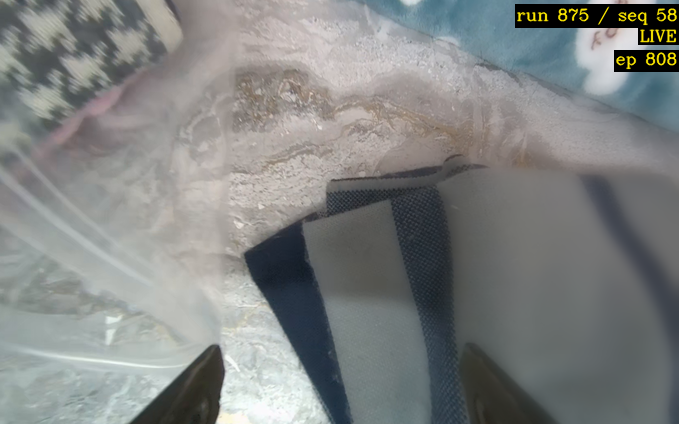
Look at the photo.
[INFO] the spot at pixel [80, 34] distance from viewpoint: 156 mm.
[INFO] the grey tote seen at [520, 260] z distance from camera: 143 mm.
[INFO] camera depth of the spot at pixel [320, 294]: 171 mm.
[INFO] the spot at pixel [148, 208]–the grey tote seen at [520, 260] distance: 244 mm.
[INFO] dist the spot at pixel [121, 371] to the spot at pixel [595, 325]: 288 mm.
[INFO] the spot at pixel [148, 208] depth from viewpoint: 205 mm.
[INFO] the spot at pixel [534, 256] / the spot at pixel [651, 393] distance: 82 mm.
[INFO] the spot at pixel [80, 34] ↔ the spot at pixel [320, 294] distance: 194 mm.
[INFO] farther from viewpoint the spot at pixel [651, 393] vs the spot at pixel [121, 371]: The spot at pixel [121, 371].
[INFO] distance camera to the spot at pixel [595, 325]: 142 mm.
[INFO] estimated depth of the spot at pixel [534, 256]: 144 mm.
